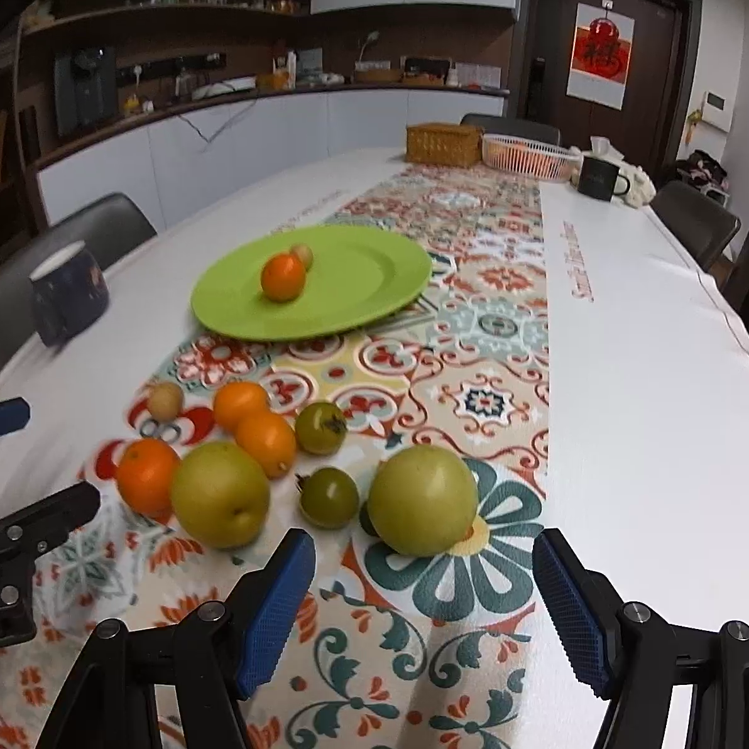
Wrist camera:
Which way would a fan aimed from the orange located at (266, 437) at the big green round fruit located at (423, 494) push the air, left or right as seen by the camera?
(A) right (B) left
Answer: A
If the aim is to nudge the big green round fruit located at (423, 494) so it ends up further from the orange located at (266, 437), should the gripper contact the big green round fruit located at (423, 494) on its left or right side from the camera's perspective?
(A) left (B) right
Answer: A
